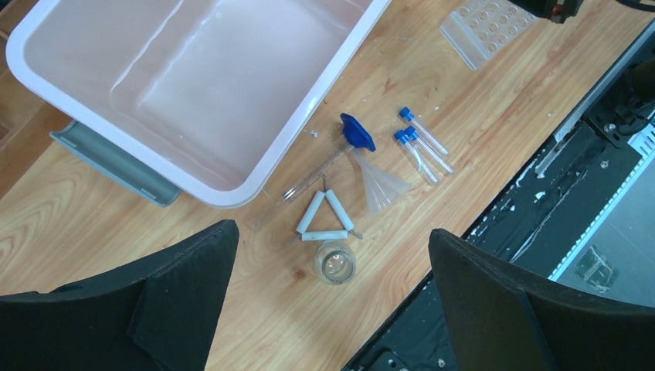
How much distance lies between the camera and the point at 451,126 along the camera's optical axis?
437 mm

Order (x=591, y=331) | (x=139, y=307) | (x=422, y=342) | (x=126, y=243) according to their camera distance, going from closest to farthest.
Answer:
(x=591, y=331), (x=139, y=307), (x=126, y=243), (x=422, y=342)

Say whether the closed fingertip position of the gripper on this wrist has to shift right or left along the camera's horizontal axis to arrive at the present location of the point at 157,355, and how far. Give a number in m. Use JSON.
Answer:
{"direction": "left", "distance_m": 0.044}

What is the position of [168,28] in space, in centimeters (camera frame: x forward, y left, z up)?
(36.2, 18.0, 17.6)

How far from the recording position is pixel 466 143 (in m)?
0.44

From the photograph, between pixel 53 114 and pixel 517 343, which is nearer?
pixel 517 343

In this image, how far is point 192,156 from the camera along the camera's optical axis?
375 millimetres

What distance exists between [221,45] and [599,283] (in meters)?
0.58

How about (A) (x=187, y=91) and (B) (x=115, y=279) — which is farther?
(A) (x=187, y=91)

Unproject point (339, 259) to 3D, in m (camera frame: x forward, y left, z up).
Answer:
(0.332, -0.006, -0.070)

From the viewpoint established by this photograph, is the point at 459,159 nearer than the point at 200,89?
No

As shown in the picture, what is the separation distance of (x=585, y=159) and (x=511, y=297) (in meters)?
0.49

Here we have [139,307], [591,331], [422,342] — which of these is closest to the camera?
[591,331]

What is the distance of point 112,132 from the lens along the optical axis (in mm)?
246

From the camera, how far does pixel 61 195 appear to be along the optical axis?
0.37 metres

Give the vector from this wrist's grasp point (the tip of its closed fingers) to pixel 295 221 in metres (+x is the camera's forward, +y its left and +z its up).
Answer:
(0.253, 0.045, -0.021)

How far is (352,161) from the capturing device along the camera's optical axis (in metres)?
0.42

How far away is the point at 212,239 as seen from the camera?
119mm

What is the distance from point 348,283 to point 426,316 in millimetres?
107

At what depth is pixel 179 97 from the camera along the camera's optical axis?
393 millimetres

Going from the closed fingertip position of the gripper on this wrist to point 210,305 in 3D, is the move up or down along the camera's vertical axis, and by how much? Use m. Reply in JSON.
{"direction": "down", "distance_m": 0.023}

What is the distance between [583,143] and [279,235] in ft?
1.43

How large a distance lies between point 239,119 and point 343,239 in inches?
7.52

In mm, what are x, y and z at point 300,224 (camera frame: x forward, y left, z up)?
(391, 38, -42)

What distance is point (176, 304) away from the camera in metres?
0.09

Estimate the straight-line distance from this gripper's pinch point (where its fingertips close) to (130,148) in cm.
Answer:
18.6

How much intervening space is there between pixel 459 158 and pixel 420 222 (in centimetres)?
10.0
